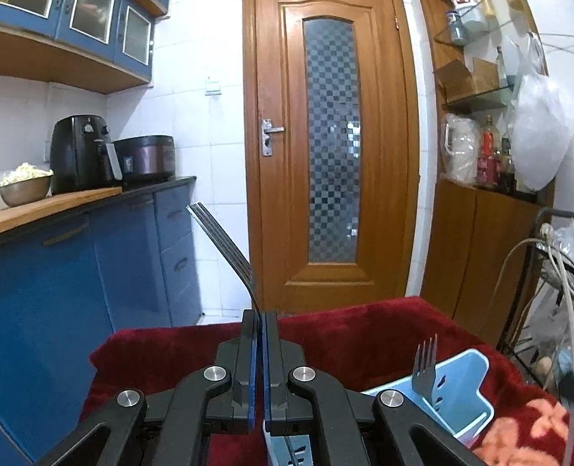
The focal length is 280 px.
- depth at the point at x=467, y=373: 0.19m
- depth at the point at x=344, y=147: 1.29m
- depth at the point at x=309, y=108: 1.24m
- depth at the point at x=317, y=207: 1.36m
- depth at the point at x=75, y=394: 0.44m
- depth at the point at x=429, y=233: 1.31m
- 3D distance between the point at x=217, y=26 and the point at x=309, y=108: 0.66m
